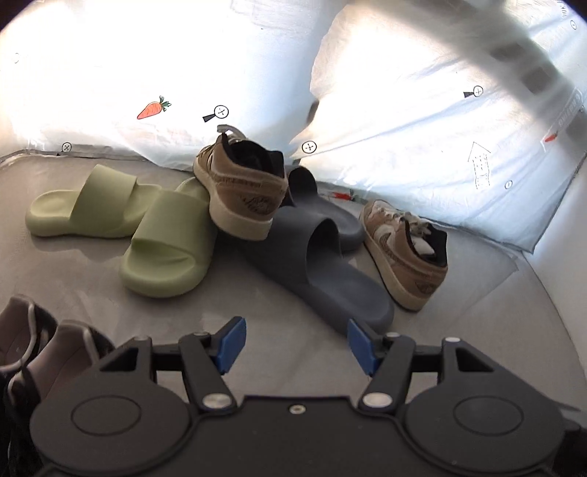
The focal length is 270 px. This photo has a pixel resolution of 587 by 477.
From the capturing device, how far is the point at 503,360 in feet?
1.240

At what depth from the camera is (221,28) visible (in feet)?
1.040

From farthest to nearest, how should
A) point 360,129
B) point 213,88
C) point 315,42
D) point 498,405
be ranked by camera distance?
1. point 360,129
2. point 213,88
3. point 315,42
4. point 498,405

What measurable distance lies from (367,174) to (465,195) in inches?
11.15

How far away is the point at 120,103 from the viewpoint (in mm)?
390

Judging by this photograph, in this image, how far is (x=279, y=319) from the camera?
1.108 ft

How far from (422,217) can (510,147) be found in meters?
0.313

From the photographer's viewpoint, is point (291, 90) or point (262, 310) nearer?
point (262, 310)

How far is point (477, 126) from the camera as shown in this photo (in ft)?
1.513

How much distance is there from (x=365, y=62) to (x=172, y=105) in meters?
0.364

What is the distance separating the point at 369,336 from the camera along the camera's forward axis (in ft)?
0.350

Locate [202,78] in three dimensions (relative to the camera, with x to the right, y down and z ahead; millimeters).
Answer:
(-170, -316, 390)

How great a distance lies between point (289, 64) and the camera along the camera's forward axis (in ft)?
1.257

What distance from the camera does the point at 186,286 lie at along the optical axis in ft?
1.004

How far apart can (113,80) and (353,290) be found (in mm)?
575

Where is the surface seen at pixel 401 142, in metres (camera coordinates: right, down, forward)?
(0.216, -0.238, 0.509)

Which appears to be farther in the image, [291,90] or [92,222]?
[291,90]

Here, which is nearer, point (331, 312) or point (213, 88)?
point (331, 312)

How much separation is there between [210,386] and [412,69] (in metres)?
0.550

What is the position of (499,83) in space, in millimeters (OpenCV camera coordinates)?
(440, -375, 381)

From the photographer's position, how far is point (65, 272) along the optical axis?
0.277 meters

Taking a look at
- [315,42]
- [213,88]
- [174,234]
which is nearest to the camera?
[174,234]

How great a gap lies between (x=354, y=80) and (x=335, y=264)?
330mm
